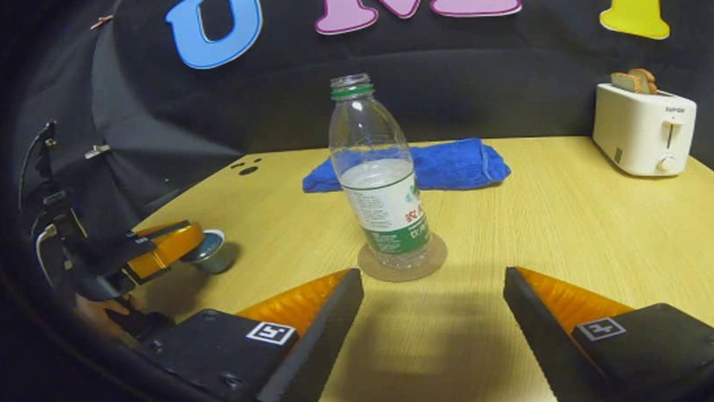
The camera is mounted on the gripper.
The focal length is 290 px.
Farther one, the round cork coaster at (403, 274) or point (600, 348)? the round cork coaster at (403, 274)
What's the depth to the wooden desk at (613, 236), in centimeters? 24.2 centimeters
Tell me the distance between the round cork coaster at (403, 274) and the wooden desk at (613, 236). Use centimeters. 26.1 centimeters
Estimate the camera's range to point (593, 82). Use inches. 16.7 inches
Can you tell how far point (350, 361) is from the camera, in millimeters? 217 millimeters
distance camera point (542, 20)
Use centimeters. 38.4 centimeters
